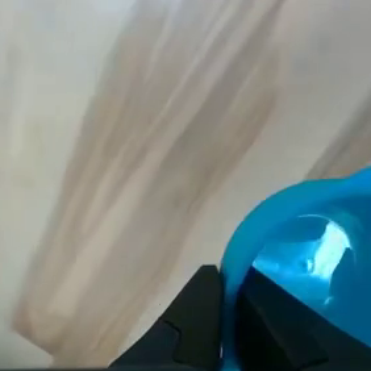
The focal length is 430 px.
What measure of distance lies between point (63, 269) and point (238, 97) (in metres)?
0.11

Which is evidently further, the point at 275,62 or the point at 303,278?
the point at 275,62

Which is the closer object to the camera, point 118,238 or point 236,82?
point 236,82

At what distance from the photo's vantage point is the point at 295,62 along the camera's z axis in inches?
5.97

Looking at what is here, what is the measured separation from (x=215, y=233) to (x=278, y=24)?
82 millimetres

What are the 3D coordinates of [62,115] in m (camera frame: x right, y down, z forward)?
(-0.049, -0.028, 0.172)

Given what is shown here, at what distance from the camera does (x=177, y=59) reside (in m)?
0.16

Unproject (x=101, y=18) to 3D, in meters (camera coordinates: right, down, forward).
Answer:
(-0.031, -0.061, 0.159)

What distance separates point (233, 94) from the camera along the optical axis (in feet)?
0.52

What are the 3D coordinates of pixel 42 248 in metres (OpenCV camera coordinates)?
(-0.065, 0.028, 0.191)

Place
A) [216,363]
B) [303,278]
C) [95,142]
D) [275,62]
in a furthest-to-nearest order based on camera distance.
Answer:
[95,142] > [275,62] > [303,278] > [216,363]

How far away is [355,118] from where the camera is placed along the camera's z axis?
153 mm

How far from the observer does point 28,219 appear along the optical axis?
0.617ft

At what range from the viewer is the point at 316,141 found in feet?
0.52

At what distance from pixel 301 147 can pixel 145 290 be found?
0.09 m

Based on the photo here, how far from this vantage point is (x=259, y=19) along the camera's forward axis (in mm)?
150

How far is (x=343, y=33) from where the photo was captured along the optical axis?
14.6cm

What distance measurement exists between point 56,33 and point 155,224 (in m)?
0.08

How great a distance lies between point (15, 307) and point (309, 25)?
17.8 cm

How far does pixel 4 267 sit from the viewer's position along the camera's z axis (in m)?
0.20

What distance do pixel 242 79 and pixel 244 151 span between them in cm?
2.7

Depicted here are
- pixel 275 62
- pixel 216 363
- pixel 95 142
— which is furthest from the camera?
pixel 95 142
